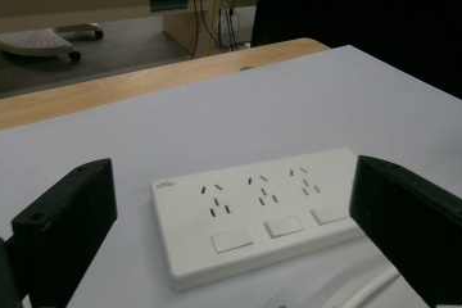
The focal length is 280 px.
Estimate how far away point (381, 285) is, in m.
0.216
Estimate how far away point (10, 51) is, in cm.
157.8
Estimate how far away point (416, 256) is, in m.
0.072
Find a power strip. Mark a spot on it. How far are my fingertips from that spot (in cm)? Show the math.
Where the fingertips would meet: pixel (229, 170), depth: about 11.2 cm
Power strip: pixel (247, 216), depth: about 22.1 cm
Ahead = object depth - fingertip depth = 22.1 - 11.2 = 10.9 cm
Right of the fingertips: about 2.4 cm
Down from the fingertips: about 4.3 cm
Total distance = sqrt(ahead^2 + right^2 + down^2) = sqrt(10.9^2 + 2.4^2 + 4.3^2) = 12.0 cm
